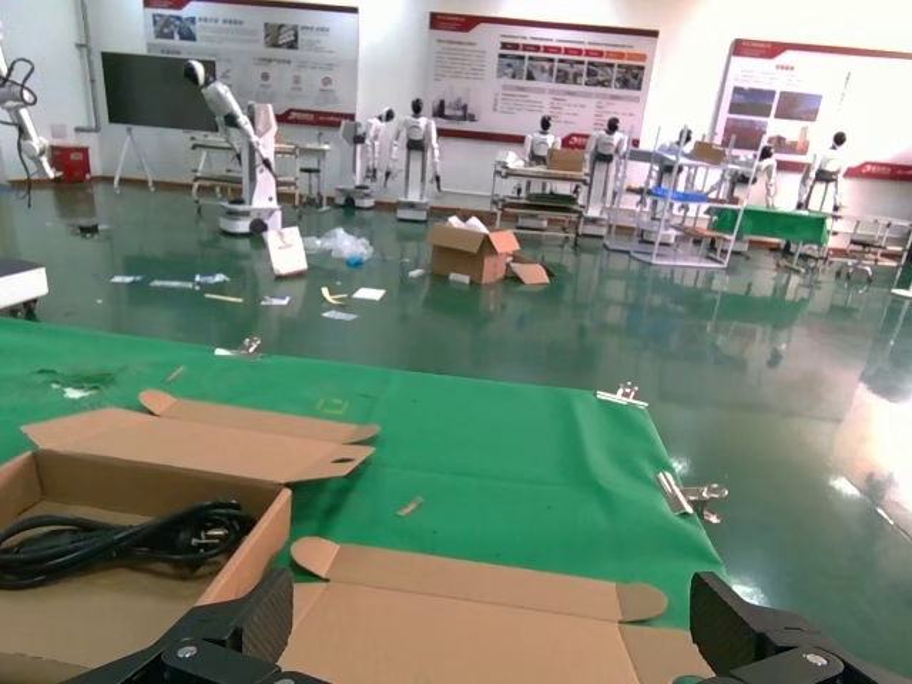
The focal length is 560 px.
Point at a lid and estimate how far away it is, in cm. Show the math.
Pixel: (381, 569)
Edge pixels: (293, 554), (665, 608)
Size in pixels = sqrt((665 - 293)^2 + (608 - 554)^2) = 376 px
Real size ≈ 30.8 cm
Distance from the camera = focal length * real size / size in pixels = 560 * 30.8 / 376 = 45.9 cm
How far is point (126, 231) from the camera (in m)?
5.139
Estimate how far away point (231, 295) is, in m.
3.735
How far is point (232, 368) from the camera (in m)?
0.832
